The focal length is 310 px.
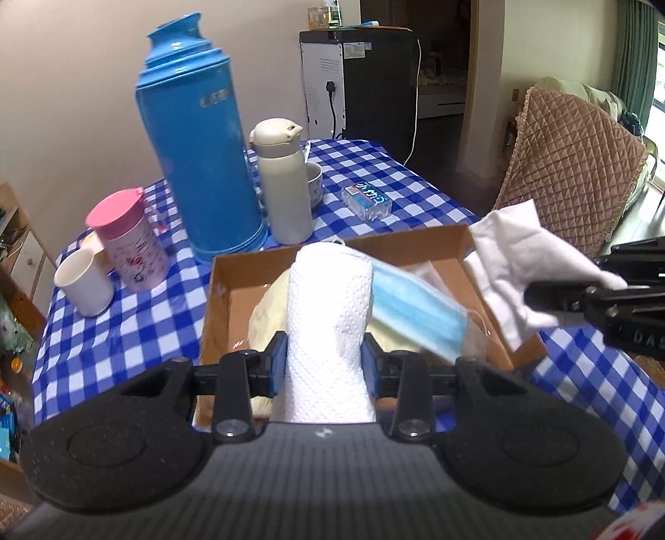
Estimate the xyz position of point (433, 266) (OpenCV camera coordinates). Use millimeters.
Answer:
(155, 5, 422)

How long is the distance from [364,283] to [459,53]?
4052mm

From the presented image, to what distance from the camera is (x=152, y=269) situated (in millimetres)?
417

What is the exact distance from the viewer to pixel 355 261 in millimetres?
157

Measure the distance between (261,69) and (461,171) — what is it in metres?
1.69

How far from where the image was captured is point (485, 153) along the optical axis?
1.82 m

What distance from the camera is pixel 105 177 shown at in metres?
0.90

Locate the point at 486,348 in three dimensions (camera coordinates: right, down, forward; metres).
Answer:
(0.185, 0.098, 0.311)

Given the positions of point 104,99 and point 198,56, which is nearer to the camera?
point 198,56

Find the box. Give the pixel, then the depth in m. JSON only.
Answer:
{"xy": [212, 308], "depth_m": 0.320}

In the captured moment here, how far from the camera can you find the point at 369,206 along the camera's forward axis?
0.49 metres

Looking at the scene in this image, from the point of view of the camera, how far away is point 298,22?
86.2 cm

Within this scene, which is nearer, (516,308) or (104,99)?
(516,308)

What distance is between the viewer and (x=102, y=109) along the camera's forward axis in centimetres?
75.1

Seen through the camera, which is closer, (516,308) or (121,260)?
(516,308)

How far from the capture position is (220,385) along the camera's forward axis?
7.8 cm

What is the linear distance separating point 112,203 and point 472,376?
471 millimetres

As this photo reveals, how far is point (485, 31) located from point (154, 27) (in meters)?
1.78
